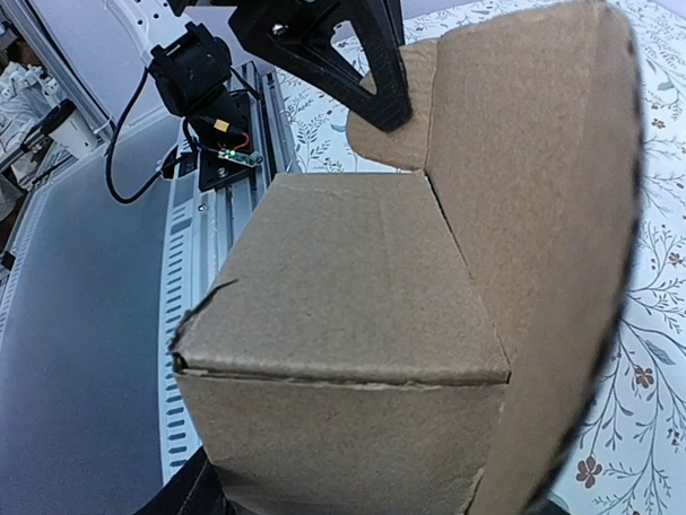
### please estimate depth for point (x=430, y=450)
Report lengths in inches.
Roughly 2.5 in from the viewpoint.

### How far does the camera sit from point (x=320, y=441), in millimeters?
The depth is 63 mm.

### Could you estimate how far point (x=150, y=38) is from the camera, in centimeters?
32.1 cm from the camera.

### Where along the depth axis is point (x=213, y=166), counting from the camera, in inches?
The depth is 16.9 in.

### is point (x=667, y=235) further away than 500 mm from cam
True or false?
False

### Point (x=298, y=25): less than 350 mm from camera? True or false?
True

